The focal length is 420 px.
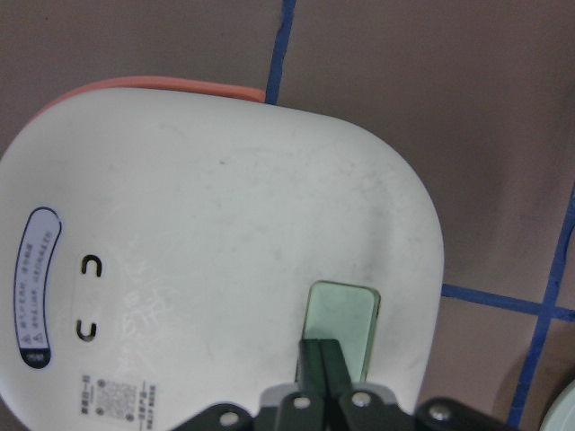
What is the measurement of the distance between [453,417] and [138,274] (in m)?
0.112

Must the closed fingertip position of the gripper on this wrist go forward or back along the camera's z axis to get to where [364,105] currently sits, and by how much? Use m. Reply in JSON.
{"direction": "forward", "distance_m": 0.160}

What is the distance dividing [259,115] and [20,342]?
0.128 m

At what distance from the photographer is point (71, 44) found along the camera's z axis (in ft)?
1.094

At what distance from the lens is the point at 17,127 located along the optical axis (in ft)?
1.134

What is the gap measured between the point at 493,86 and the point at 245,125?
9.48 inches

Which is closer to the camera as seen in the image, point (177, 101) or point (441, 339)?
point (177, 101)

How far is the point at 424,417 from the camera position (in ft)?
0.344

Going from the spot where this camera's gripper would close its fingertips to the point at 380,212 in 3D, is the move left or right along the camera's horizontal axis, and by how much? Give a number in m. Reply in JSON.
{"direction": "right", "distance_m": 0.020}

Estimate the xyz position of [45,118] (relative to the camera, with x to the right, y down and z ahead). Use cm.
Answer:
(-9.4, -3.6, 15.8)

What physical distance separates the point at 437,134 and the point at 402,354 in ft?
0.691

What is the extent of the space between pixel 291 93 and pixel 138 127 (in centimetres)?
19.3

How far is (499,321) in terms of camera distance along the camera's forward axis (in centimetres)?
33.1

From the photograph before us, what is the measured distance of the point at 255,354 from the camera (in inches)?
6.02

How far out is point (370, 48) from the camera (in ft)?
1.031

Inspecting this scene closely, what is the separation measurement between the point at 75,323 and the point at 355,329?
106 mm

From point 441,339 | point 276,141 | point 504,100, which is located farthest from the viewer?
point 441,339

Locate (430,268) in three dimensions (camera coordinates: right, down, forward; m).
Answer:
(0.050, 0.020, 0.152)

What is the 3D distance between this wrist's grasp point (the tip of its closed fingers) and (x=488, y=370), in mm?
240

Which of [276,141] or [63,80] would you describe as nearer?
[276,141]

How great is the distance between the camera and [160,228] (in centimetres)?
15.0

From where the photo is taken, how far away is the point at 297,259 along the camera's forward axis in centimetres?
14.8

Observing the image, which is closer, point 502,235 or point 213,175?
point 213,175

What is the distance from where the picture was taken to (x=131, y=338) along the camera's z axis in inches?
6.13

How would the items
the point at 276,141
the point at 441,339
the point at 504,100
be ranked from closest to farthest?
the point at 276,141, the point at 504,100, the point at 441,339

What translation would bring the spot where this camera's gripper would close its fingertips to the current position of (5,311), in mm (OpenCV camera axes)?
(-123, -22, 1)

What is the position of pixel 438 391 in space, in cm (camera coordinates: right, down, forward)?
(12.0, 14.7, 34.2)
